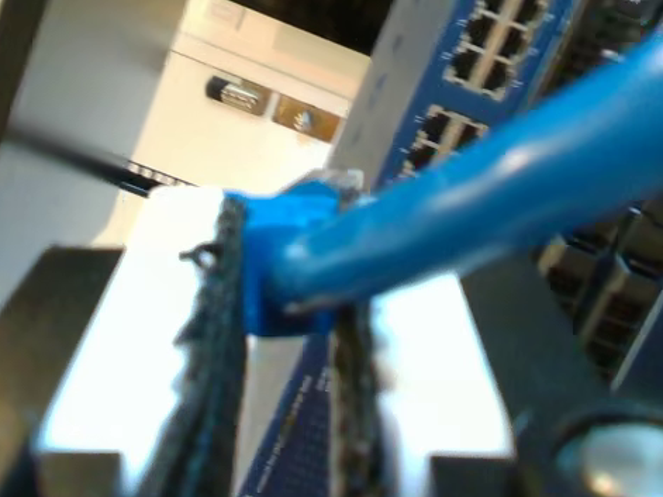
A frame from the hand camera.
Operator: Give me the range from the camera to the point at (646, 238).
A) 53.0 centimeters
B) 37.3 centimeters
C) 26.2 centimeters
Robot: B)
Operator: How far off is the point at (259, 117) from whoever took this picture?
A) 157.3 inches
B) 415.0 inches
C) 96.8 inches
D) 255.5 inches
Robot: A)
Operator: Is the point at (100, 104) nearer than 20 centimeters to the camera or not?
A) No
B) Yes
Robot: A)
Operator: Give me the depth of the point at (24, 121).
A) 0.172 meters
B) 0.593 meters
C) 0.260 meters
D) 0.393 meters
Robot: D)
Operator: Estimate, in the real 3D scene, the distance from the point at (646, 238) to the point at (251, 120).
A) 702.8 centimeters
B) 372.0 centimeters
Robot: B)
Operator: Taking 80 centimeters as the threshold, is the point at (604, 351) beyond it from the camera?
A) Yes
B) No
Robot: B)
